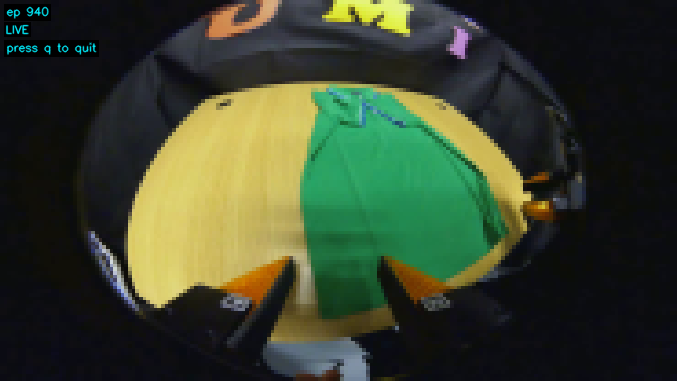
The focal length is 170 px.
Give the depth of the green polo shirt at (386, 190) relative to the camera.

21.1 cm

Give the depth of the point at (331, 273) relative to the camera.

14.6 cm

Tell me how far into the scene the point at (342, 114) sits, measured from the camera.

30.7 cm

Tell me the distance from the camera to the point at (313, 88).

42.7 cm

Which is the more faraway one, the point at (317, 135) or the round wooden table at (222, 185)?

The point at (317, 135)

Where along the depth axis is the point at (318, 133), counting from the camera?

26.6 cm

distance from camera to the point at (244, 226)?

16.2 cm

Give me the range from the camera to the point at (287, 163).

22.3 cm

